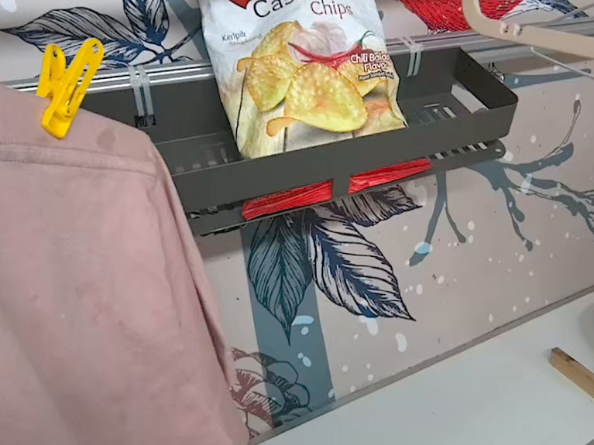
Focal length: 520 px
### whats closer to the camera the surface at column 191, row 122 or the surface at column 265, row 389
surface at column 191, row 122

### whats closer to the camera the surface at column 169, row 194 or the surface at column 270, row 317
surface at column 169, row 194

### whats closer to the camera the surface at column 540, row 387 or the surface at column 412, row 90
surface at column 412, row 90

